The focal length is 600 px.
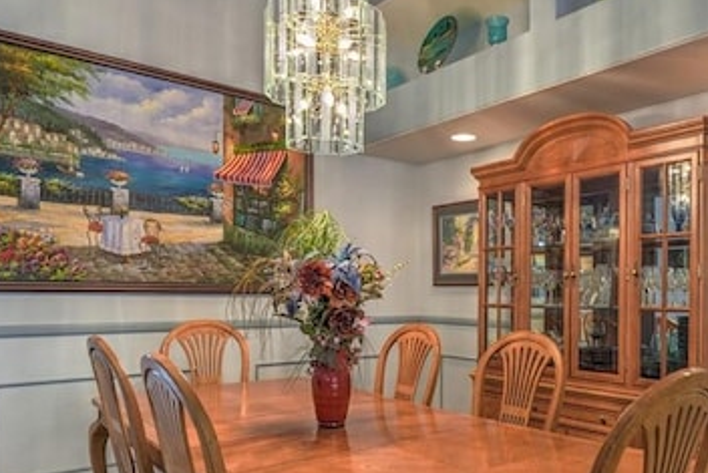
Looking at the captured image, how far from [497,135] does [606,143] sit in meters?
1.04

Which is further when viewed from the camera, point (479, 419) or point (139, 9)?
point (139, 9)

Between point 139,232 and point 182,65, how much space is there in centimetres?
104

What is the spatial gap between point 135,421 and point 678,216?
87.8 inches

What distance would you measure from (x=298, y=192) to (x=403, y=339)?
172 centimetres

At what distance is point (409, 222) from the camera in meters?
4.73

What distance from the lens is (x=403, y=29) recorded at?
457 cm

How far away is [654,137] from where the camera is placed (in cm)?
255

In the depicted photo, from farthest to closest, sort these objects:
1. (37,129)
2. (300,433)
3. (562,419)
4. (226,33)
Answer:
(226,33) → (37,129) → (562,419) → (300,433)

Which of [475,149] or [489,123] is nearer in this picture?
[489,123]

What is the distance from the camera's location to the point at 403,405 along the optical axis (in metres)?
2.40

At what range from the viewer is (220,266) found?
12.8 ft

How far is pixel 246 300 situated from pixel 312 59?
6.37ft

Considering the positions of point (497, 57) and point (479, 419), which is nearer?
point (479, 419)

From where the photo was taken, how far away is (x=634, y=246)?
2618mm

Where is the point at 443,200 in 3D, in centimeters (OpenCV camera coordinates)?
(69, -26, 448)

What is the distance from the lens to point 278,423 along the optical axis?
2115 mm

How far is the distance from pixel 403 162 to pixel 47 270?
2.45m

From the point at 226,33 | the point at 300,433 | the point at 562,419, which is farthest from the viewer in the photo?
the point at 226,33

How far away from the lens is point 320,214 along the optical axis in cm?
423

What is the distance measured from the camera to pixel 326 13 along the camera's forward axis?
8.21 ft

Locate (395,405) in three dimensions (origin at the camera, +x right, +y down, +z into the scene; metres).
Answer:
(0.18, 0.69, 2.40)

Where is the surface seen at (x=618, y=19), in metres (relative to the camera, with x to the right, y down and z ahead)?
(1.15, -0.94, 2.52)
